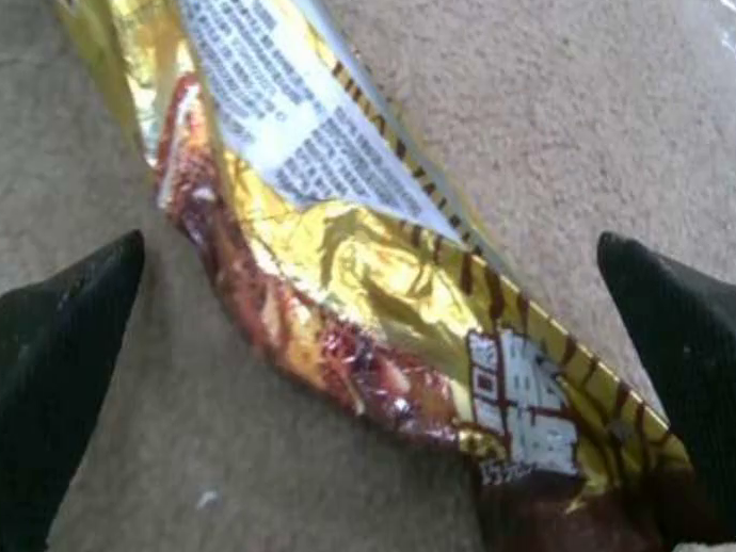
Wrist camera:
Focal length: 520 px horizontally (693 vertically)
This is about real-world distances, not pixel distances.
* **pixel x=233, y=356 / pixel x=502, y=358 distance:** 2.3 in
* **distance pixel x=41, y=54 to pixel x=139, y=435:** 2.8 in
* **distance camera to pixel x=139, y=435:** 4.1 in
* **pixel x=221, y=53 camera distance:** 4.0 in
* **range pixel x=653, y=181 to pixel x=221, y=53:** 5.6 in
